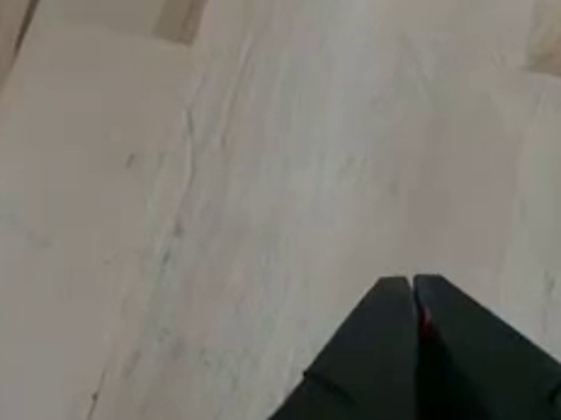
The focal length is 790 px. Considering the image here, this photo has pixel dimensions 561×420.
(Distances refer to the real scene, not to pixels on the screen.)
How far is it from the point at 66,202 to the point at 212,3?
0.065 meters

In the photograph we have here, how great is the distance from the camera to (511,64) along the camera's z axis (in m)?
0.203

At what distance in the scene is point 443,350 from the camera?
82 millimetres

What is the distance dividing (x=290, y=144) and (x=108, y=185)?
1.80 inches

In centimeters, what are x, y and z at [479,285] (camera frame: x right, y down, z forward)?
(4.8, 1.8, 18.6)

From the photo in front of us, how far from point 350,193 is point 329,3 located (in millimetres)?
54

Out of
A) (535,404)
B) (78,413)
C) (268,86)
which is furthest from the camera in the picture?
(268,86)

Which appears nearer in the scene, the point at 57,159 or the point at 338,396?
the point at 338,396

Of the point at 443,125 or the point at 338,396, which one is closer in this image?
the point at 338,396

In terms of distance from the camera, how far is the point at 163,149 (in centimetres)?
19.9

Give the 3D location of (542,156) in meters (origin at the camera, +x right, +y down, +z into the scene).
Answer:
(0.067, -0.014, 0.195)

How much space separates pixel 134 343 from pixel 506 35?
0.405 ft

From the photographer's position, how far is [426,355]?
3.31 inches

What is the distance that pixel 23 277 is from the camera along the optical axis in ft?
0.624

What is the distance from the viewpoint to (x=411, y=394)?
0.236 ft

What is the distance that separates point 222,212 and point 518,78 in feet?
0.278

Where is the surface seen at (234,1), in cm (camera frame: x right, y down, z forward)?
(-1.2, -5.6, 21.1)

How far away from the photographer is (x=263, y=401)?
18.0cm

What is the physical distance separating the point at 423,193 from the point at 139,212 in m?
0.069

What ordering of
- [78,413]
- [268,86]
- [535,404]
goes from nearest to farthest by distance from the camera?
[535,404] → [78,413] → [268,86]

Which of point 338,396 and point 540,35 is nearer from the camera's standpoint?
point 338,396

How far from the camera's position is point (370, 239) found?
0.190 meters

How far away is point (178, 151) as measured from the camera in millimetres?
198
